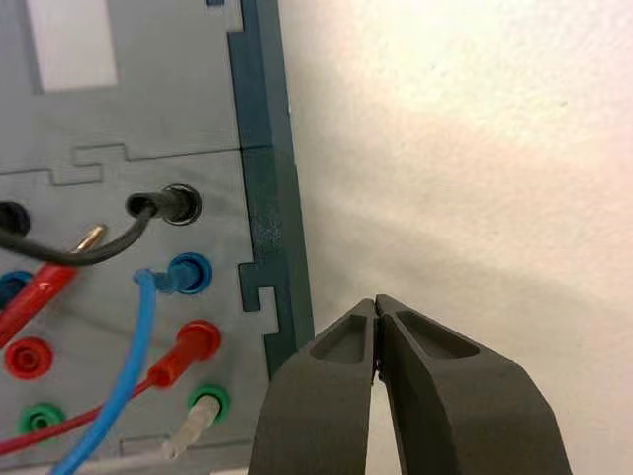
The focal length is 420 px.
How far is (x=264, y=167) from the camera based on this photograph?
143mm

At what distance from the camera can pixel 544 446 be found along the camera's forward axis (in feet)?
0.220

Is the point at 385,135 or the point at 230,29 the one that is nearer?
the point at 230,29

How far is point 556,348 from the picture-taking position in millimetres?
228

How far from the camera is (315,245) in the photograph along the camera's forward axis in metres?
0.232

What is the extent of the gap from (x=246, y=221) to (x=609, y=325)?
21.4 centimetres

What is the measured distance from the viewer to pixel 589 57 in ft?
0.701

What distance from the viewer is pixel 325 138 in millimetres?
227

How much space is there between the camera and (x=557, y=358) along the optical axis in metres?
0.228

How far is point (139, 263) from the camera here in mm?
148

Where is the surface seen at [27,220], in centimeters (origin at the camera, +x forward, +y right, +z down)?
(14.8, -9.6, -0.6)

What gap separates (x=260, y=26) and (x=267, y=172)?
48mm

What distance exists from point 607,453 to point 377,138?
22.7cm

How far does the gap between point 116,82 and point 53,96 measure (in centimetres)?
2.1

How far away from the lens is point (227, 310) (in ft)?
0.486

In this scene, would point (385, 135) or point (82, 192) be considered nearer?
point (82, 192)

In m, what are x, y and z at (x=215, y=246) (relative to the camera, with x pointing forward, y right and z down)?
(0.146, -0.034, 0.003)

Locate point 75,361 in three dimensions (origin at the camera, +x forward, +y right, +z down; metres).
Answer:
(0.152, -0.083, 0.043)

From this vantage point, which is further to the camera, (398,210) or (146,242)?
(398,210)

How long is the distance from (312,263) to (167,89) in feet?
0.393

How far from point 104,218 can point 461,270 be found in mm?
173
